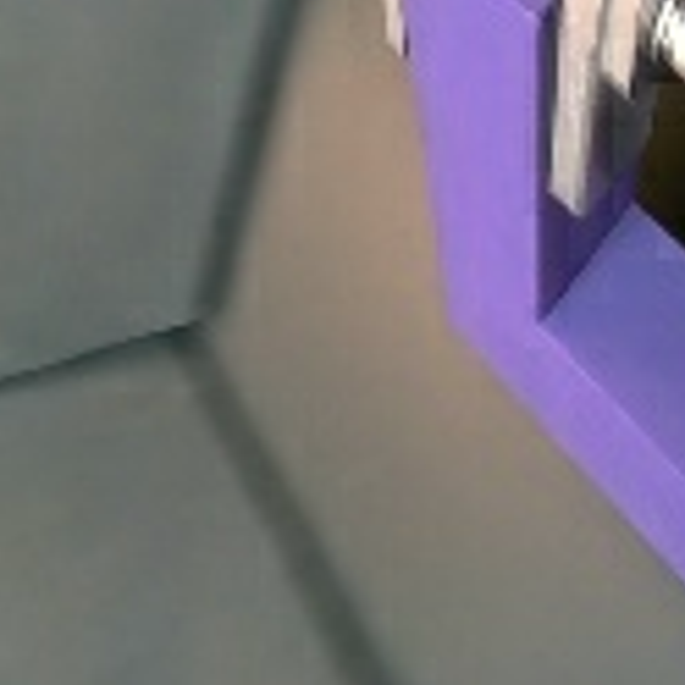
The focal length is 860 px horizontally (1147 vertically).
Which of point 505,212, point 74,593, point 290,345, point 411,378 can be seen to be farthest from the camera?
point 74,593

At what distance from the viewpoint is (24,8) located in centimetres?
35.0

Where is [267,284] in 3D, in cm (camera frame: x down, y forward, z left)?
(-1.9, 36.6, 3.0)

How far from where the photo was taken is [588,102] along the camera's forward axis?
116 mm

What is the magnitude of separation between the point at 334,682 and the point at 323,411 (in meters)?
0.077

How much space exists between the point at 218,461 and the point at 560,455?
175 millimetres

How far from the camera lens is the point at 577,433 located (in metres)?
0.179

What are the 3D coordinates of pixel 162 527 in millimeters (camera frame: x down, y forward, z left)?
(58, 383, 74)

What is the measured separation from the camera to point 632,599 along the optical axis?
0.801ft

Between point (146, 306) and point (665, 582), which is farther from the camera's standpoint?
point (146, 306)

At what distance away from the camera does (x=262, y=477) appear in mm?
378

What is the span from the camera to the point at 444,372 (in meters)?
0.293

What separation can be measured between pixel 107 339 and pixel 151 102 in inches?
3.67

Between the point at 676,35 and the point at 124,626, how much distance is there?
32.1 centimetres

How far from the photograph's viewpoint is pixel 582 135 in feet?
0.398

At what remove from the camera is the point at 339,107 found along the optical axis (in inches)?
12.65

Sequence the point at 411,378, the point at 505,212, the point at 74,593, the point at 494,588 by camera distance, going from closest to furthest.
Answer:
the point at 505,212 → the point at 494,588 → the point at 411,378 → the point at 74,593

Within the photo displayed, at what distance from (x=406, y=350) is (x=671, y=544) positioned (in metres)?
0.146

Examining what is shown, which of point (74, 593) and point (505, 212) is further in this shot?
point (74, 593)

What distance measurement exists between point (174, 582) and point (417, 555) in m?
0.113

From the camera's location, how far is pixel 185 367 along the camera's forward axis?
41.0cm

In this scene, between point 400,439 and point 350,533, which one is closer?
point 400,439

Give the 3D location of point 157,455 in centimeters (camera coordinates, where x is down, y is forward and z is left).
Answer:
(3.7, 39.7, 8.0)
